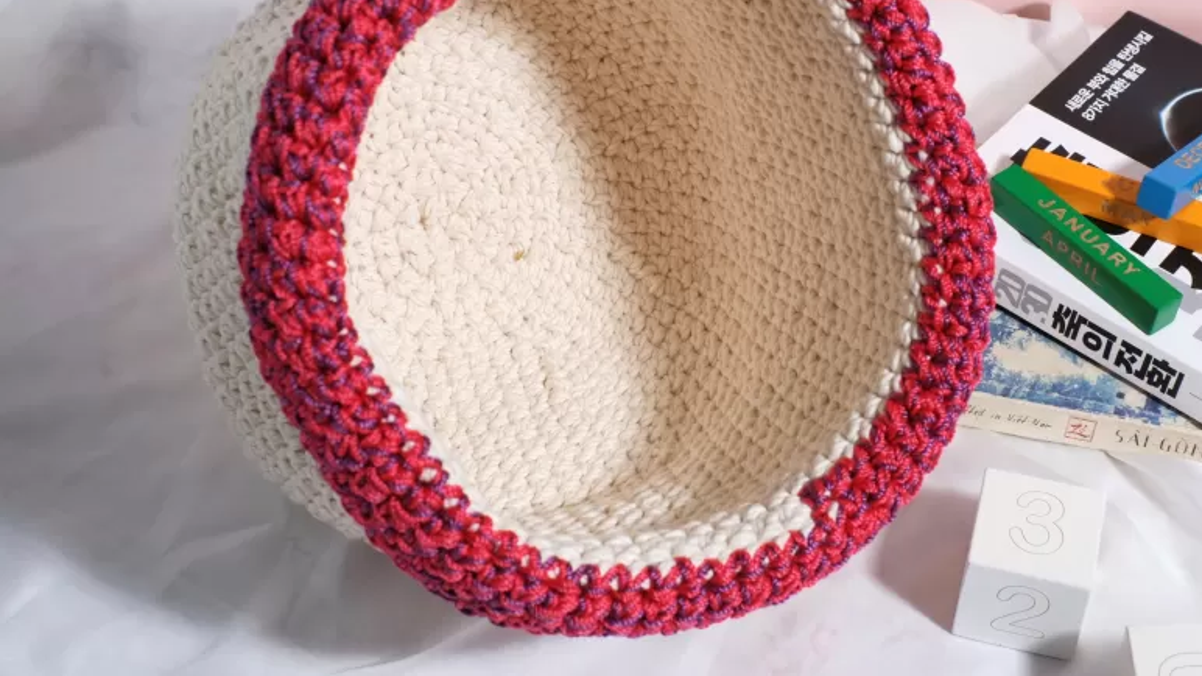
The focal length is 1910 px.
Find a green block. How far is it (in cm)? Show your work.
Pixel: (1084, 249)
Opposite edges: (994, 178), (1171, 320)
Apparent span = √((1171 − 994)² + (320 − 178)²) = 227 px
Actual span ≈ 9.4 cm
Depth = focal length × actual span / apparent span = 1910 × 9.4 / 227 = 79.1 cm
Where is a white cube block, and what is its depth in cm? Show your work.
Pixel: (1029, 564)
Opposite edges: (1012, 647), (1048, 480)
Apparent span = √((1048 − 1012)² + (647 − 480)²) = 171 px
Actual span ≈ 6.4 cm
Depth = focal length × actual span / apparent span = 1910 × 6.4 / 171 = 71.5 cm
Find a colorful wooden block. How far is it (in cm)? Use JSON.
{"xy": [1128, 214], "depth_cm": 80.7}
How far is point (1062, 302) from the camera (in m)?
0.789
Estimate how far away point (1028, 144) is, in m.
0.842
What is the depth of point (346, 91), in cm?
60.7
